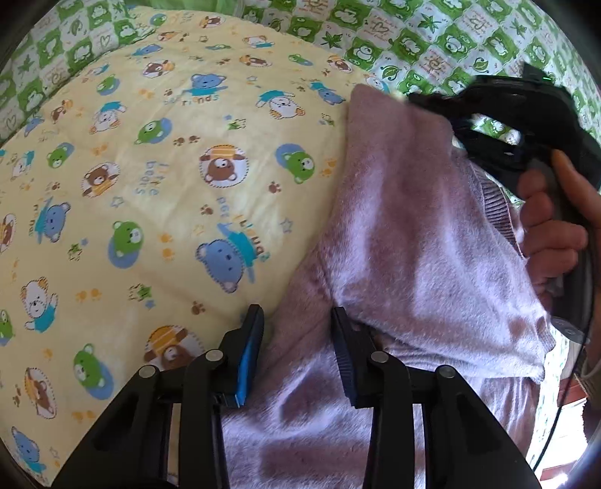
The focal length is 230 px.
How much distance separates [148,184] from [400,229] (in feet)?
0.55

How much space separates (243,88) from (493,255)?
257 millimetres

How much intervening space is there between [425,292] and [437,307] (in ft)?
0.05

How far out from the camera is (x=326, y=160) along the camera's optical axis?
160 mm

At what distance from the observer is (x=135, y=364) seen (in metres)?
0.09

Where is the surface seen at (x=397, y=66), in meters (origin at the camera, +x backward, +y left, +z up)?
(-0.211, -0.135, 0.246)

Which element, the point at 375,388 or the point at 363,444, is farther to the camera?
the point at 363,444

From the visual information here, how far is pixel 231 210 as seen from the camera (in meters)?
0.14

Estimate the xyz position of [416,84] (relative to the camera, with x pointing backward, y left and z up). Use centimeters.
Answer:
(-22.1, -16.4, 22.8)

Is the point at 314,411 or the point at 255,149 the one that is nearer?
the point at 314,411

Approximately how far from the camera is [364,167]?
0.487ft

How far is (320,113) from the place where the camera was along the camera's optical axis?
17.3 cm

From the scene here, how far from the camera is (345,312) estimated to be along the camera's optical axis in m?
0.11

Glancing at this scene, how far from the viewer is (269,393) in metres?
0.10

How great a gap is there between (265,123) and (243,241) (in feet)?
0.31

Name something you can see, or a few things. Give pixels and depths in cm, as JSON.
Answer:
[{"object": "yellow bear-print quilt", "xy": [150, 180], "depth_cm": 12.5}, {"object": "lilac garment", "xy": [413, 245], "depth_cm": 13.7}]

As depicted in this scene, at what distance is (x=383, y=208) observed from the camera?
0.478 feet

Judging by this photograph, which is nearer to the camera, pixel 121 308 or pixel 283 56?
pixel 121 308
